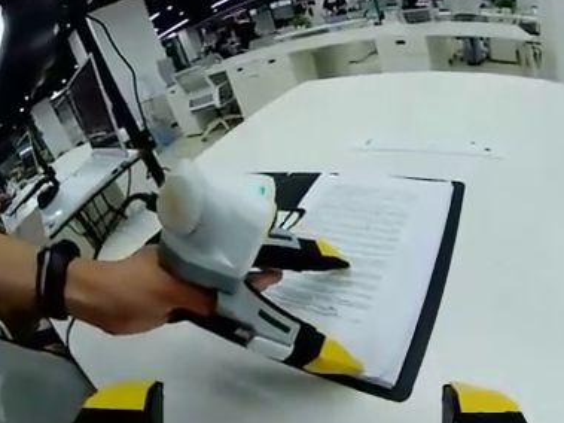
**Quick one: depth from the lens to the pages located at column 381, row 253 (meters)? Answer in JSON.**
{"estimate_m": 0.335}

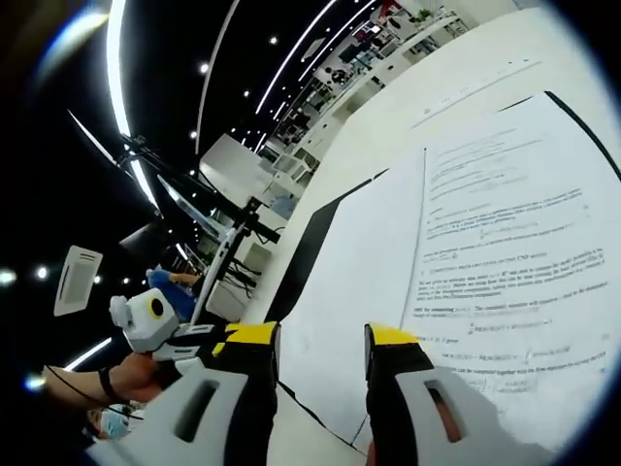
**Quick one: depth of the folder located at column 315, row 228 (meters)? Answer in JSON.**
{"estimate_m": 0.393}

